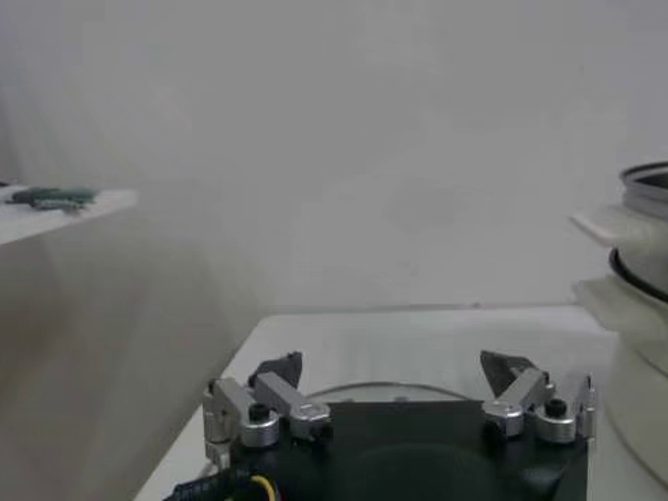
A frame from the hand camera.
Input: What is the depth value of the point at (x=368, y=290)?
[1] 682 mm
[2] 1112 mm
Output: [1]
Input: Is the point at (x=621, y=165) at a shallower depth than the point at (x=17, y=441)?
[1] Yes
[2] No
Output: [1]
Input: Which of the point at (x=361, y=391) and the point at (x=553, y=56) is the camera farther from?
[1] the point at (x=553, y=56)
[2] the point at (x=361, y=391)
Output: [1]
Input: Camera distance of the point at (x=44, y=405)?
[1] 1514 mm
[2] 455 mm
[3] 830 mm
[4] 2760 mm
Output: [3]
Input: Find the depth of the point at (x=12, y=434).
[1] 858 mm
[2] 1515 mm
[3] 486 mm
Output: [1]
